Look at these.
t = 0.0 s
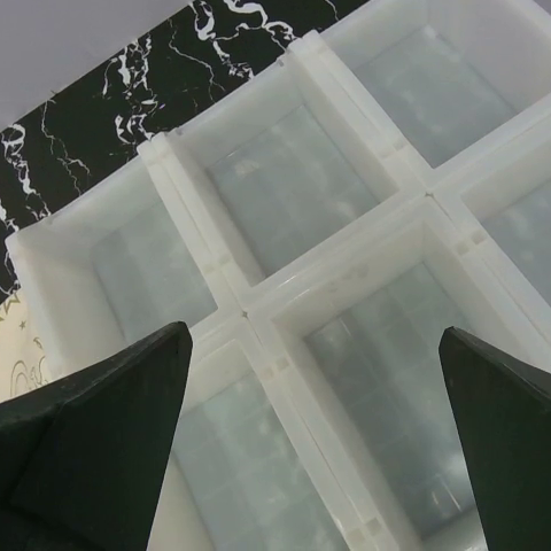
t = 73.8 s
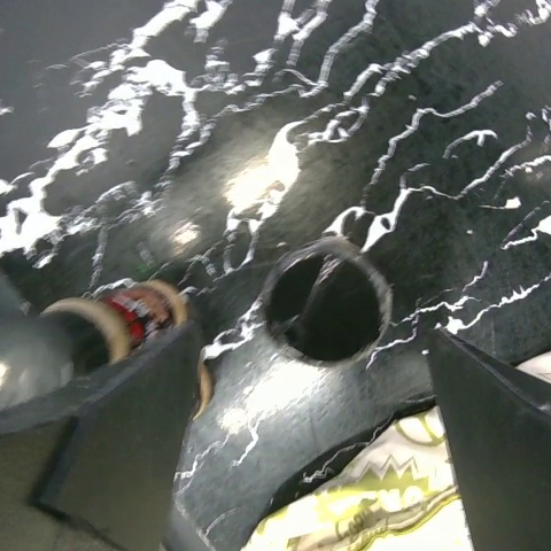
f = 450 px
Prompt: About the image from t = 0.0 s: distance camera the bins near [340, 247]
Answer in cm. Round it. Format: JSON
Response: {"value_cm": 25}

